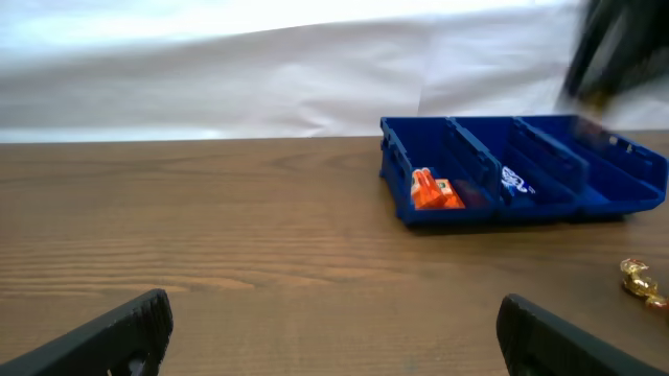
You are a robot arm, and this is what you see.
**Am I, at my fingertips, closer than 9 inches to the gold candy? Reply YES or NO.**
NO.

